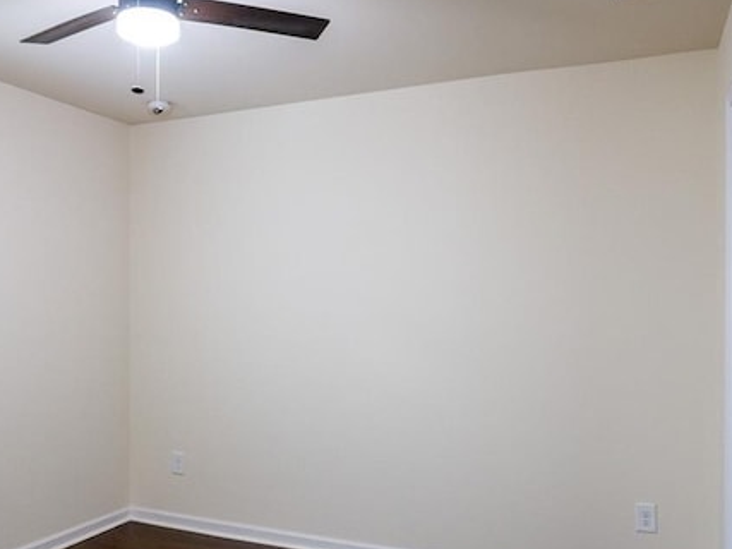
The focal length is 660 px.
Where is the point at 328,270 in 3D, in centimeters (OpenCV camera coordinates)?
(-22, -2, 369)

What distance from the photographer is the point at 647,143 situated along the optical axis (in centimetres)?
318

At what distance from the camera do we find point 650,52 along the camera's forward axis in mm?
3124

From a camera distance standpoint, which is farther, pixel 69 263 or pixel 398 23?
pixel 69 263

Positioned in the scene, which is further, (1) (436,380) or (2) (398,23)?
(1) (436,380)

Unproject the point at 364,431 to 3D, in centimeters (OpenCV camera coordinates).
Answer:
(-1, 86, 358)

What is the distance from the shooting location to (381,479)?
3536 mm

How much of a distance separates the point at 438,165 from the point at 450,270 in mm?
549

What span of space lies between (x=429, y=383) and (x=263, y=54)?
1821mm

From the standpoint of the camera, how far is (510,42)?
2.96 metres

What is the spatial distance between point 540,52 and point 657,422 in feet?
5.79

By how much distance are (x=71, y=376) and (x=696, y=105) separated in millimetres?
3497

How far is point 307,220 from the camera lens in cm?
375

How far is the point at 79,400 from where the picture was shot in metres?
3.72

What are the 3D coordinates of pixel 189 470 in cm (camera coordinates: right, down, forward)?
(-110, 122, 394)

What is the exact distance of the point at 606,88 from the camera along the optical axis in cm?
324

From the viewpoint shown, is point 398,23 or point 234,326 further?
point 234,326

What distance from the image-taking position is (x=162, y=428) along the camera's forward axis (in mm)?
4019

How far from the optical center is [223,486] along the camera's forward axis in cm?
385

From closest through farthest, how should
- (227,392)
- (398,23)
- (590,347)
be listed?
(398,23) → (590,347) → (227,392)

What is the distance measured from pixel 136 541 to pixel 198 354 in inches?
45.1

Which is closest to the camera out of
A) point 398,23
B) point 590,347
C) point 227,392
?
point 398,23

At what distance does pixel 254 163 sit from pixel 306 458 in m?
1.75
